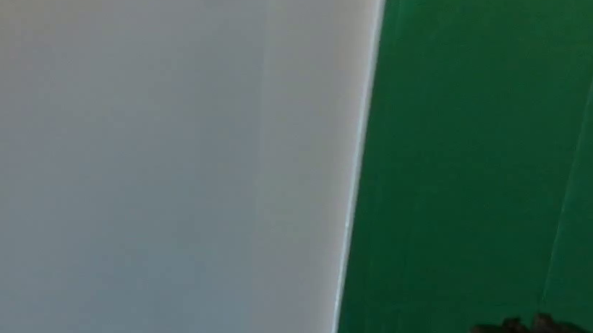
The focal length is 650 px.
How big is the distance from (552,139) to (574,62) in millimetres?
85

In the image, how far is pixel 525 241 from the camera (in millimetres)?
766

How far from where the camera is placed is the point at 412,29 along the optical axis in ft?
2.182

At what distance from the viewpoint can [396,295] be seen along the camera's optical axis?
815mm

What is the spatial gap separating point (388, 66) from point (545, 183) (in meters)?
0.222

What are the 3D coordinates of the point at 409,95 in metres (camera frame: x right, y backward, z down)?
(0.119, -0.697, -0.074)

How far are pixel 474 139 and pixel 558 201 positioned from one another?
0.405 feet

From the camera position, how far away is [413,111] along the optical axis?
0.704m

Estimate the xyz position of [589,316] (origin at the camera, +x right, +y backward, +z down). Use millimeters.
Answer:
(348, -780, 179)

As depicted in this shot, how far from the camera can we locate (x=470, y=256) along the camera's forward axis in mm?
782

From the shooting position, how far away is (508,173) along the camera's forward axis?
73.0 cm

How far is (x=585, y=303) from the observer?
2.533 ft

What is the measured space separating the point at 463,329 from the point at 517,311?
0.228 feet

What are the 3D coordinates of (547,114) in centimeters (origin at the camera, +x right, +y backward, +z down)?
(26.0, -69.5, -5.4)

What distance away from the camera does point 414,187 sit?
2.446 feet

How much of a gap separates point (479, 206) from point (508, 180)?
4.4 centimetres

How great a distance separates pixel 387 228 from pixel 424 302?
119 millimetres

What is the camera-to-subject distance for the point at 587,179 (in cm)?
70.7
